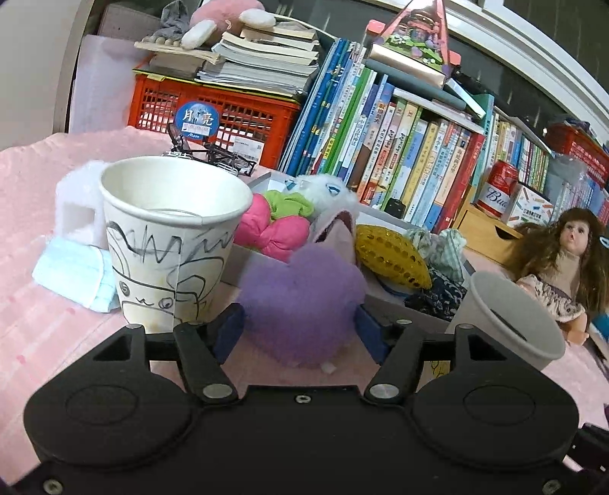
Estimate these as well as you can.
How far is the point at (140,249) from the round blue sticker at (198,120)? Roughly 0.49 meters.
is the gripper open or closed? it's partly open, with its two fingers apart on either side of something.
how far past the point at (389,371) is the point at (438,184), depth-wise Roughly 0.46 meters.
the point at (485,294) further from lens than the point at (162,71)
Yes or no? No.
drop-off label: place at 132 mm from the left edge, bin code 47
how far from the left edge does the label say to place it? the label says 132 mm from the left edge.
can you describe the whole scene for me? a black gripper reaches over a pink cloth surface with a fuzzy purple ball between its fingers, a white cup with black doodles on the left and a plain pale cup on the right. behind them are a box of soft toys, a long row of books, an orange-red basket stacked with papers and a doll with long brown hair.
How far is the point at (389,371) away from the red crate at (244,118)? Roughly 0.51 meters.
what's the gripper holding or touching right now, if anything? it looks like it has a fuzzy purple ball between its fingertips.
